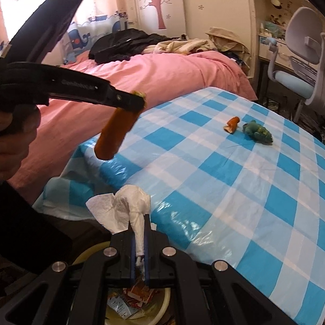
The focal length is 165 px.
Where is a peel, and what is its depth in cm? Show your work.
Position in the image: (117, 134)
Opposite edges: (107, 122), (126, 134)
Apparent size = √((126 - 107)² + (134 - 122)²) = 22 px
Real size ≈ 2.5 cm
Distance = focal length · real size / apparent size = 165 · 2.5 / 22 = 18.8 cm
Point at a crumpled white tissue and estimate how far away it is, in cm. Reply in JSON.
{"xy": [129, 211], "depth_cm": 12.0}
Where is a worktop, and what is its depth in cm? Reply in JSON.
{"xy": [260, 214], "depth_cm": 16.3}
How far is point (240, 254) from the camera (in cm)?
13.5
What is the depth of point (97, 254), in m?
0.076
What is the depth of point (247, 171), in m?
0.214
